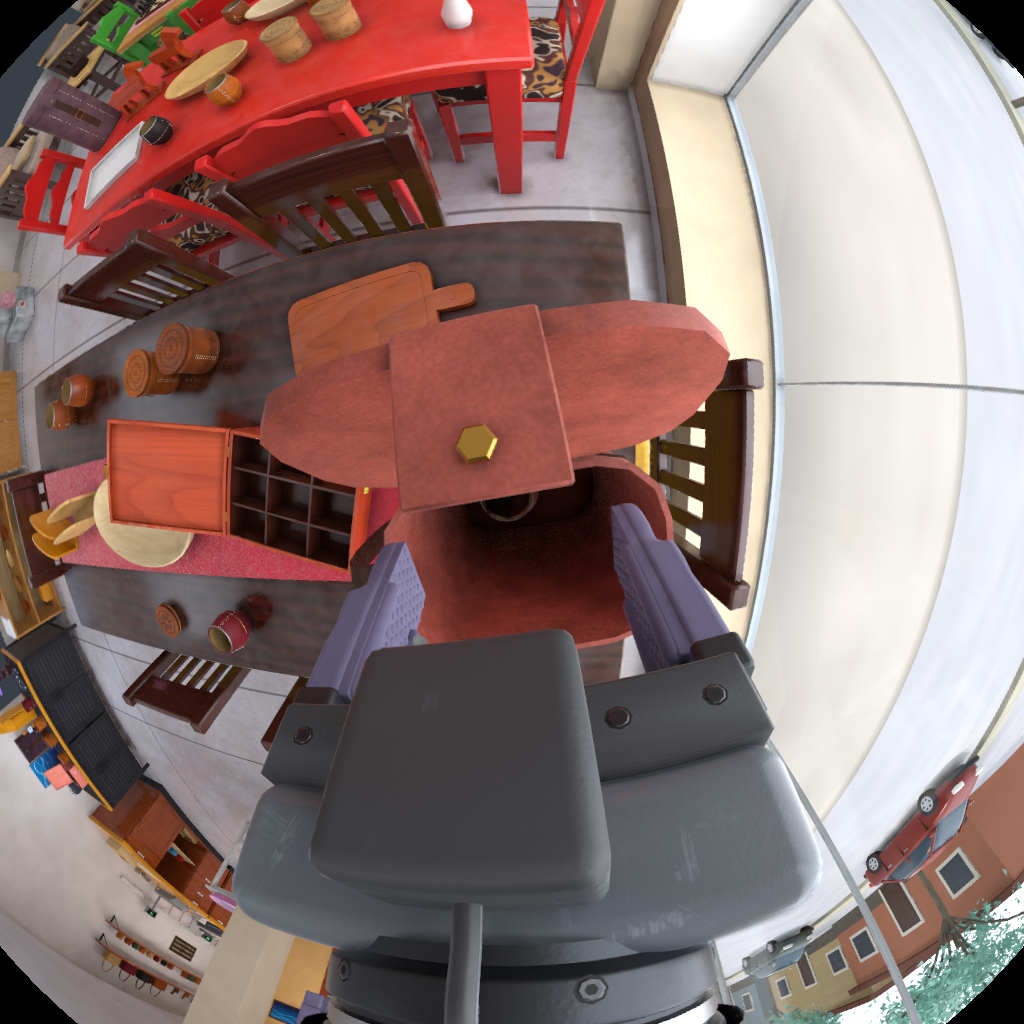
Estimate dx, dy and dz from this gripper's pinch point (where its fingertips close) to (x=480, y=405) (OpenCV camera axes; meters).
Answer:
(-0.009, -0.047, -0.043)

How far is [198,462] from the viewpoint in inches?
22.43

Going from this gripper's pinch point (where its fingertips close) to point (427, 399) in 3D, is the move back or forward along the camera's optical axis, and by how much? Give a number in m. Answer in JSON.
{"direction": "back", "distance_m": 0.041}

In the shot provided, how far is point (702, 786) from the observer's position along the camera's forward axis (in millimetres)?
45

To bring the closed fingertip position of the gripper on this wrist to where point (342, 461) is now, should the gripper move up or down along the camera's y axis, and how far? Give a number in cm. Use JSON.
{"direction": "up", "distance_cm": 4.4}

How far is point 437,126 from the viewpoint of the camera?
105.8 cm

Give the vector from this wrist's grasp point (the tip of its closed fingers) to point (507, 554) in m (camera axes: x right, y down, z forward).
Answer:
(-0.006, 0.041, 0.389)

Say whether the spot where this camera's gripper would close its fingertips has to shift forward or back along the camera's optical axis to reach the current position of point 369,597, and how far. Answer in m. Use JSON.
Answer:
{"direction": "back", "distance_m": 0.036}

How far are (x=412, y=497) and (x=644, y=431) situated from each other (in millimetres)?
171

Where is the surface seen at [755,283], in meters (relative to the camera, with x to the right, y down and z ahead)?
(0.791, -0.743, 1.002)

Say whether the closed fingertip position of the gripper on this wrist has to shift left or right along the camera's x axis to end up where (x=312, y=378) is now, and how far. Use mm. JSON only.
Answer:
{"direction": "left", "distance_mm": 73}

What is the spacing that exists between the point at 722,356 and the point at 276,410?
0.598 ft

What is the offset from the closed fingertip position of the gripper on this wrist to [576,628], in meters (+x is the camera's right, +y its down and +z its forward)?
(0.055, 0.084, 0.178)

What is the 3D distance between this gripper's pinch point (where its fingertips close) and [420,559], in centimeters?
23.6

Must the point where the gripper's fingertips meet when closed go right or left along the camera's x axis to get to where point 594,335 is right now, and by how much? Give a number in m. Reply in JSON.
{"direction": "right", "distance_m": 0.028}

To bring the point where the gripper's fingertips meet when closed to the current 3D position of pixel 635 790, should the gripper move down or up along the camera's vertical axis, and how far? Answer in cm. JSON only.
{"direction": "down", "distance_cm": 2.4}

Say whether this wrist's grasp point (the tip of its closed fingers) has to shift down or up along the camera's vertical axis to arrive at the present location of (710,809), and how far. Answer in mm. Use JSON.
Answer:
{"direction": "down", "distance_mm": 25}

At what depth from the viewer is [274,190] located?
465 mm

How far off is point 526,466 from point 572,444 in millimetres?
139

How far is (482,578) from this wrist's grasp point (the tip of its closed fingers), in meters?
0.325
